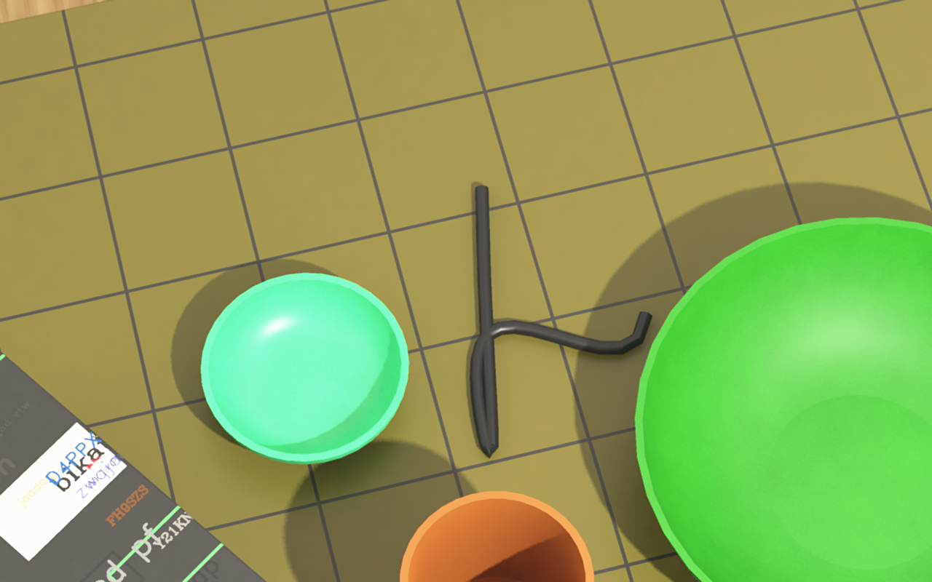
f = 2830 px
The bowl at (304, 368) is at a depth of 1197 millimeters.
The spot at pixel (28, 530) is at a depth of 1096 millimeters.
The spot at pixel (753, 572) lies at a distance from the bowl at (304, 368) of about 208 millimeters.
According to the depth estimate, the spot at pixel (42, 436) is 1114 millimeters from the camera.
